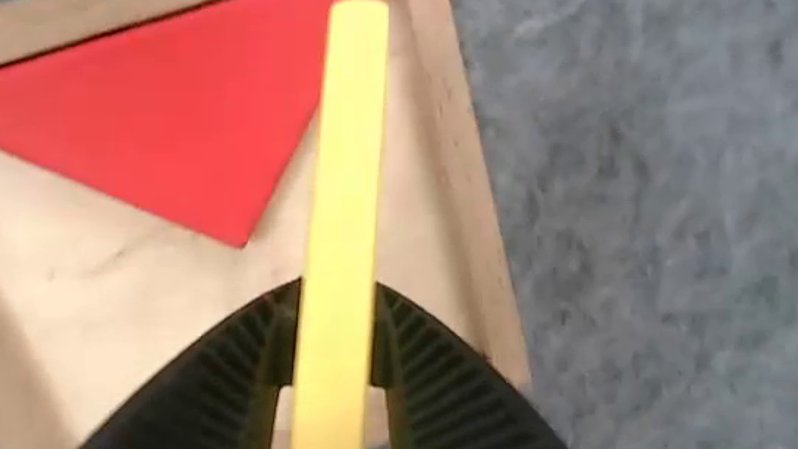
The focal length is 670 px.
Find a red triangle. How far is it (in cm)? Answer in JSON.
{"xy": [160, 122], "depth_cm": 14.5}
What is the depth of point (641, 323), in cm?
20.2
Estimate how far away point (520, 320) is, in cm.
18.9
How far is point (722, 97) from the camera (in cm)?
18.8
